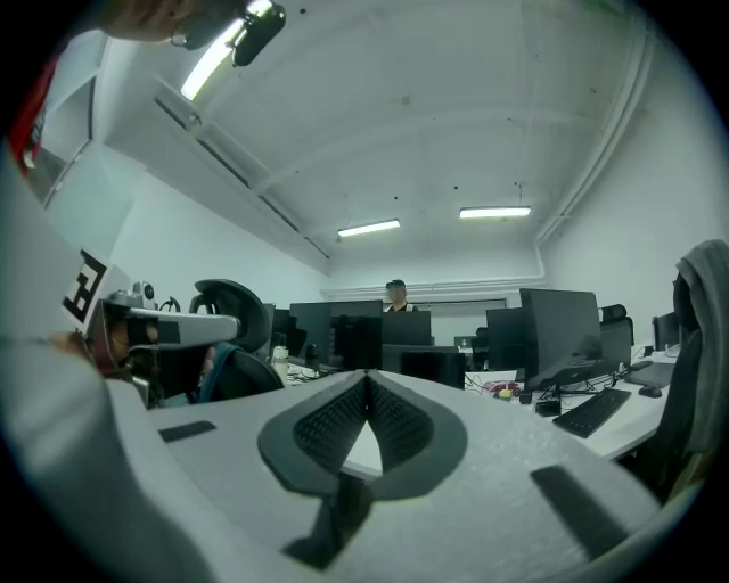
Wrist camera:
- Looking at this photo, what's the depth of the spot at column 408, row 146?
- 191.9 centimeters
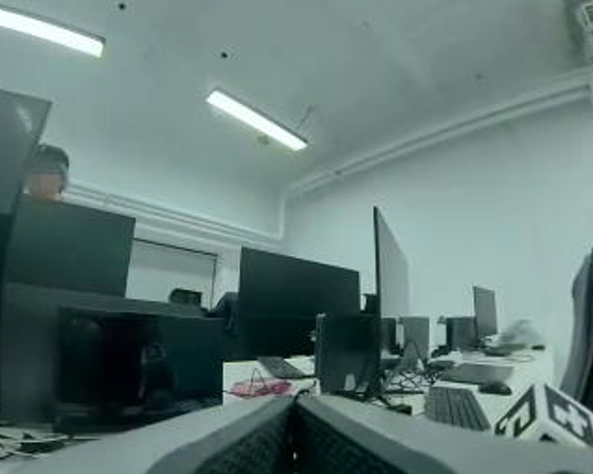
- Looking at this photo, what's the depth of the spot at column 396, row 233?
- 297.9 centimeters
